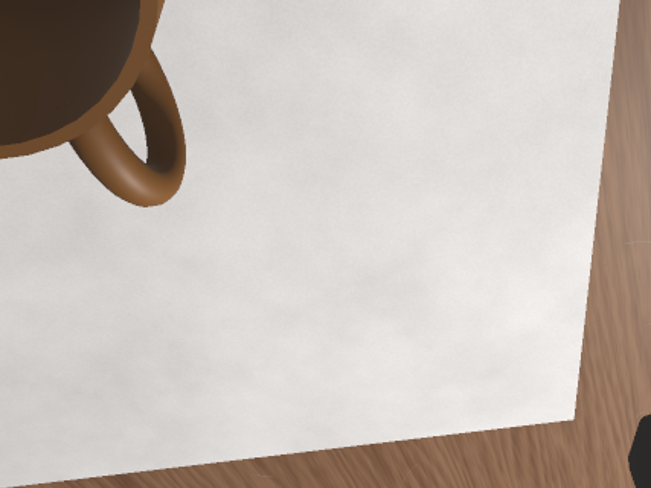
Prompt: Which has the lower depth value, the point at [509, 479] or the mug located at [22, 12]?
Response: The mug located at [22, 12], I think.

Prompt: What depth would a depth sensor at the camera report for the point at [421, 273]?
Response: Roughly 28.3 centimeters from the viewpoint.

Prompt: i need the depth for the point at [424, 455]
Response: 35.8 centimeters.

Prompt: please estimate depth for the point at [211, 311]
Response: 29.2 centimeters or so.

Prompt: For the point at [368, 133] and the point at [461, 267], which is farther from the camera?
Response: the point at [461, 267]

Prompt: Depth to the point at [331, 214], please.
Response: The depth is 26.3 centimeters.

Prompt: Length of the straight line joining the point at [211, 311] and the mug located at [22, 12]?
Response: approx 13.0 centimeters

